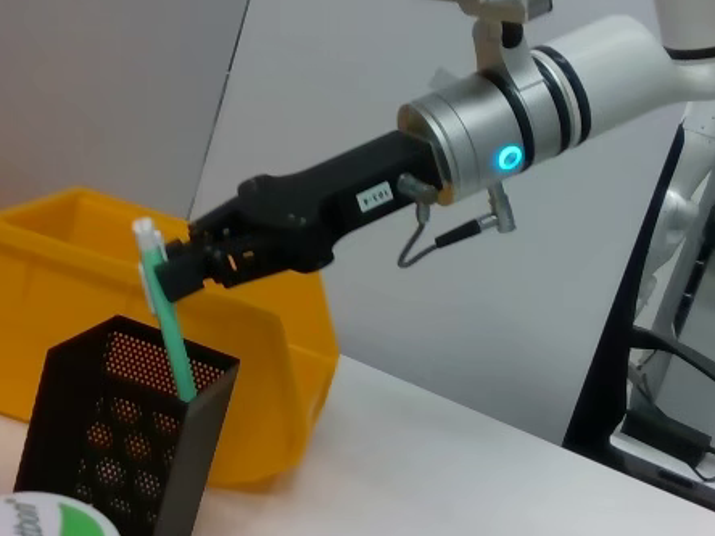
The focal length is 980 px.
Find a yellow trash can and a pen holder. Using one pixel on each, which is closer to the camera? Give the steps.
Yellow trash can: pixel (61, 272), depth ≈ 56.4 cm
Pen holder: pixel (116, 445), depth ≈ 43.9 cm
Compare the depths: 43.9 < 56.4
Closer to the camera: pen holder
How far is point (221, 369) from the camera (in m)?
0.50
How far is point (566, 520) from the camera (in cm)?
68.6
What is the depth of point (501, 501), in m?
0.69
